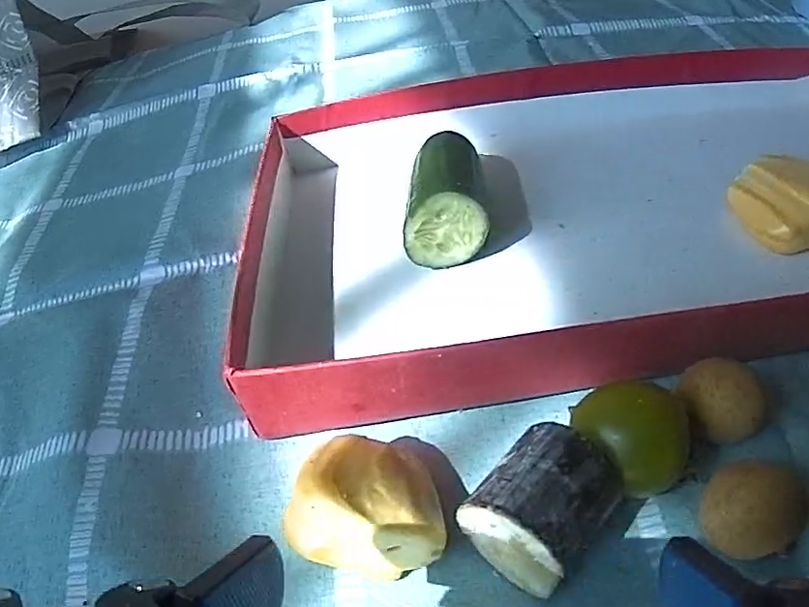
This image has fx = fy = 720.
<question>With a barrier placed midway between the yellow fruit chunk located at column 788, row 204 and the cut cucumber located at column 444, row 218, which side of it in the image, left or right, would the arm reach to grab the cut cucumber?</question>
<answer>left</answer>
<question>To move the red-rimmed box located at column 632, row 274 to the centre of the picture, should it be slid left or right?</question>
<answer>left</answer>
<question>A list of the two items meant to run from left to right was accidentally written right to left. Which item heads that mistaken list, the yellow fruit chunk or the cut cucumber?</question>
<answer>the yellow fruit chunk</answer>
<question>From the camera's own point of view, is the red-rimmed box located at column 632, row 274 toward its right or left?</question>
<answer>right</answer>
